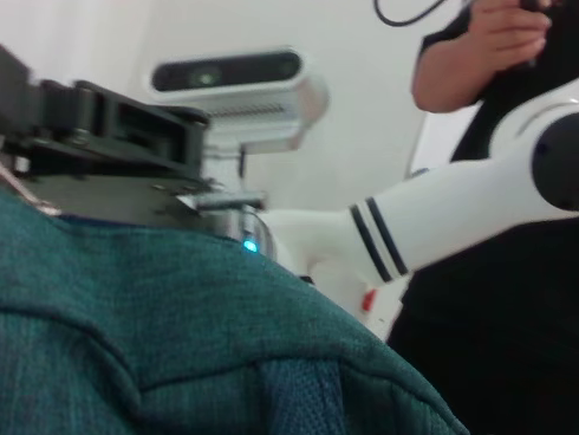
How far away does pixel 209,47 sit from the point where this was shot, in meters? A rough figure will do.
1.53

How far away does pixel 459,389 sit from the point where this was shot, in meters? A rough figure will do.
1.03

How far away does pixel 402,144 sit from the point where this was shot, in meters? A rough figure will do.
1.60

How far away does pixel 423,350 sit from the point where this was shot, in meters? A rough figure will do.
1.06

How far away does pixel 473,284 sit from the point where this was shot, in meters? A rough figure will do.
0.96

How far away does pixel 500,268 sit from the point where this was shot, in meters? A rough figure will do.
0.93

